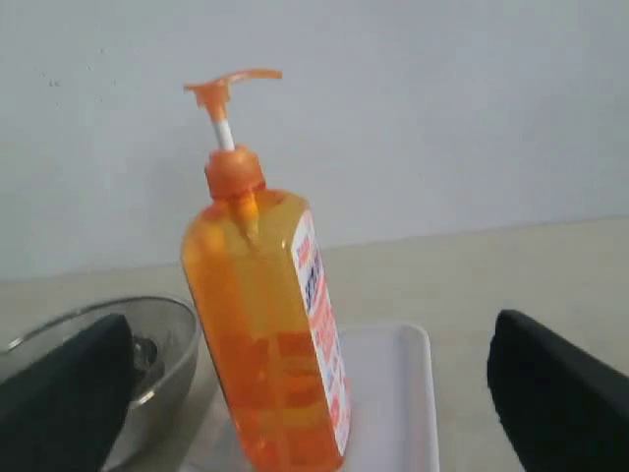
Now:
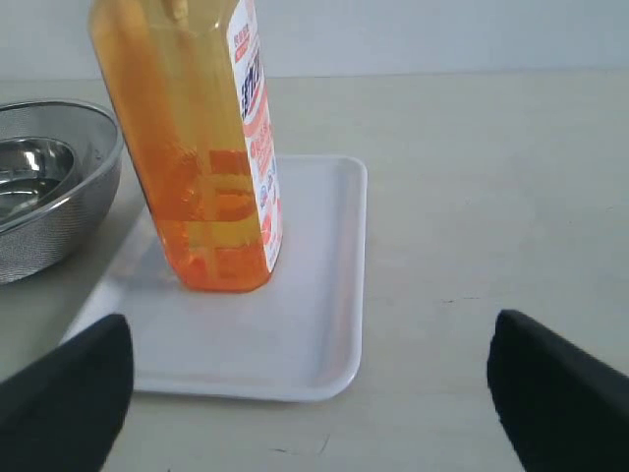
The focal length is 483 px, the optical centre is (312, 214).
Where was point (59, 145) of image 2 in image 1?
[145, 338]
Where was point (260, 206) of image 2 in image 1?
[328, 388]
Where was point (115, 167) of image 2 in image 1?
[193, 355]
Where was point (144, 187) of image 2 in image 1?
[223, 380]
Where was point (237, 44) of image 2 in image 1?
[299, 254]
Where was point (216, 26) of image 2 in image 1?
[282, 246]
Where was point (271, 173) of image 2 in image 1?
[336, 354]
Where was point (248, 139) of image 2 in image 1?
[313, 330]
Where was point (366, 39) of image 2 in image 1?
[407, 209]
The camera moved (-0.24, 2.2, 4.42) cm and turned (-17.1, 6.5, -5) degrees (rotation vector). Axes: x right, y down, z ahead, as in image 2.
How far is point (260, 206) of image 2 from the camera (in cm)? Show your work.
In image 1: (328, 388)
Lens distortion: small
Corrected for the turn = (328, 388) rotated by (17.1, -6.5, 5) degrees = (265, 236)
Disparity in y = 236 - 206 = 30 px
Pixels from centre = 236 - 214 = 22 px
Depth = (focal length × move down - pixels from centre × move ahead) / disparity = (483 × 2.2 - 22 × 4.42) / 30 = (1062.6 - 97.24) / 30 = 965.36 / 30 = 32.2 cm
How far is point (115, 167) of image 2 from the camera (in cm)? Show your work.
In image 1: (193, 355)
Lens distortion: small
Corrected for the turn = (193, 355) rotated by (17.1, -6.5, 5) degrees = (133, 196)
Disparity in y = 196 - 167 = 29 px
Pixels from centre = 196 - 214 = -18 px
Depth = (focal length × move down - pixels from centre × move ahead) / disparity = (483 × 2.2 - (-18) × 4.42) / 29 = (1062.6 - (-79.56)) / 29 = 1142.16 / 29 = 39.4 cm
